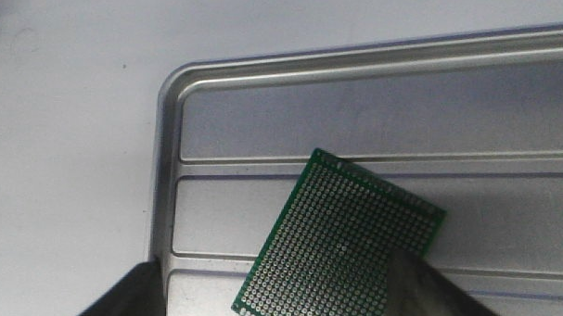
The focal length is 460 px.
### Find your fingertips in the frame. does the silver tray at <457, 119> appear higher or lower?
higher

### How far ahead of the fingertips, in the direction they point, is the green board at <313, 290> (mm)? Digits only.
65

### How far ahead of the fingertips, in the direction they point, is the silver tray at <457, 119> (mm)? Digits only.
85

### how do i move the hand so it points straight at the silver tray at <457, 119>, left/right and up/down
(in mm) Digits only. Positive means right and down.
74, -23

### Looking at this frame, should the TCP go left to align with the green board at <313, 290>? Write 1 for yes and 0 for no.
0

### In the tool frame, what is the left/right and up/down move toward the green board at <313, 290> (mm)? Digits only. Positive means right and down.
16, 46

